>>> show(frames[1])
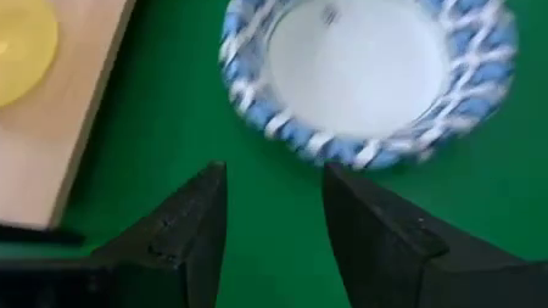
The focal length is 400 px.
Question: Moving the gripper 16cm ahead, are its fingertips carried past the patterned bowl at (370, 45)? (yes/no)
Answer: no

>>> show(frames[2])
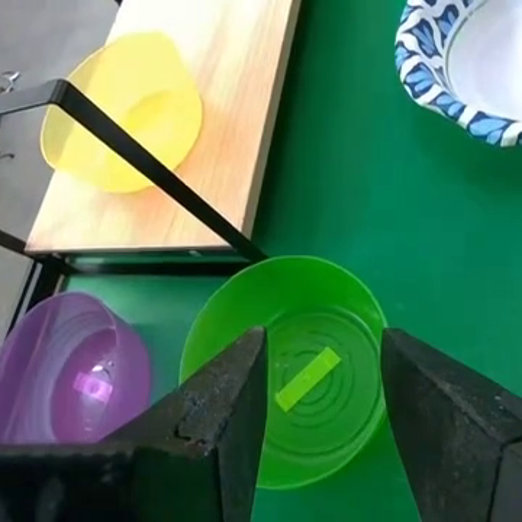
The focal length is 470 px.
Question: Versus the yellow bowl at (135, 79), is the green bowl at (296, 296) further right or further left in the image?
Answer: right

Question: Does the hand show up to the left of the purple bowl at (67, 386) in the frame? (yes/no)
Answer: no

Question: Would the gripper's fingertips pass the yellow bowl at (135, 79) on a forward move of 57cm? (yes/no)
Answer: yes

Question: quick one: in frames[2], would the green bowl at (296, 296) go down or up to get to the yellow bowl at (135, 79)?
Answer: up

